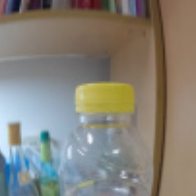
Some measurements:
So how far away from us is pixel <49, 142> in this picture?
[A] 0.09 m
[B] 0.78 m
[C] 0.18 m
[D] 0.38 m
Answer: [D] 0.38 m
So how far away from us is pixel <62, 14> in this picture?
[A] 0.03 m
[B] 0.26 m
[C] 0.12 m
[D] 0.06 m
Answer: [B] 0.26 m
So how far away from us is pixel <169, 154> in this picture?
[A] 0.18 m
[B] 0.26 m
[C] 0.57 m
[D] 0.39 m
Answer: [B] 0.26 m
So how far away from us is pixel <105, 47> in this picture?
[A] 0.63 m
[B] 0.45 m
Answer: [B] 0.45 m
So how far away from us is pixel <37, 103> in this picture?
[A] 0.87 m
[B] 0.61 m
[C] 1.76 m
[D] 1.24 m
Answer: [B] 0.61 m
So how far away from us is pixel <14, 194> in this picture?
[A] 0.18 m
[B] 0.29 m
Answer: [B] 0.29 m
